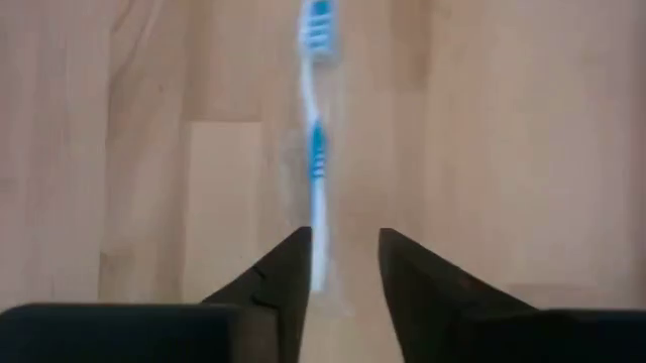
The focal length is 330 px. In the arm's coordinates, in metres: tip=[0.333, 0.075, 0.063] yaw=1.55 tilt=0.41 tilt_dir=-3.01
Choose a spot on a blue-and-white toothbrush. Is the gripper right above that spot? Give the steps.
Blue-and-white toothbrush: at (315, 151)
Spot straight below the gripper: (348, 223)
Error right in the picture ≈ -0.019 m
Error up in the picture ≈ 0.040 m
Picture right, in the arm's axes = (cos(yaw), sin(yaw)) = (cos(1.55), sin(1.55)) = (0.021, 1.000)
Picture up, in the arm's axes = (-sin(yaw), cos(yaw)) = (-1.000, 0.021)
Move = error right × picture right + error up × picture up = -0.019 × (0.021, 1.000) + 0.040 × (-1.000, 0.021) = (-0.040, -0.018) m
Goal = tip + move = (0.333, 0.075) + (-0.040, -0.018) = (0.293, 0.057) m
Length of the move = √((-0.040)² + (-0.018)²) = 0.044 m
Lined up (within 0.02 m)? 0.044 ≥ 0.02, so no
